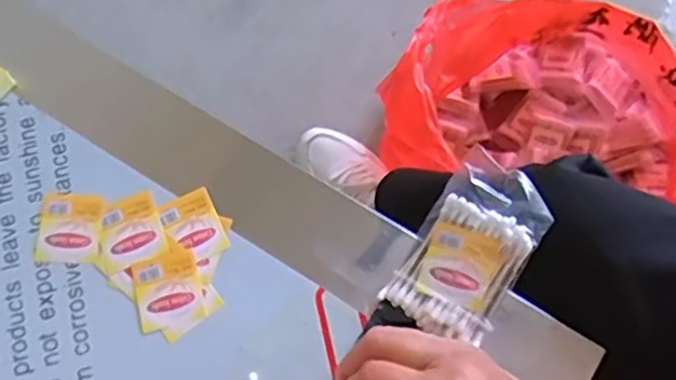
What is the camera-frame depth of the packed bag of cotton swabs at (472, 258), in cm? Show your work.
Edge pixels: (482, 147), (370, 325)
Physical size across the view ~ 12.5 cm
Size in pixels = sqrt((482 - 370)**2 + (325 - 147)**2) = 210 px
Focal length ~ 690 px
Distance = focal length * physical size / size in pixels = 690 * 12.5 / 210 = 41.1 cm
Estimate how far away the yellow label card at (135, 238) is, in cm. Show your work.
Edge pixels: (96, 264), (165, 234)
Physical size across the view ~ 4.7 cm
Size in pixels = sqrt((165 - 96)**2 + (264 - 234)**2) = 75 px
Distance = focal length * physical size / size in pixels = 690 * 4.7 / 75 = 43.2 cm
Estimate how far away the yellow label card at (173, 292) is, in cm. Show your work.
Edge pixels: (159, 256), (178, 337)
Physical size across the view ~ 5.1 cm
Size in pixels = sqrt((178 - 159)**2 + (337 - 256)**2) = 83 px
Distance = focal length * physical size / size in pixels = 690 * 5.1 / 83 = 42.4 cm
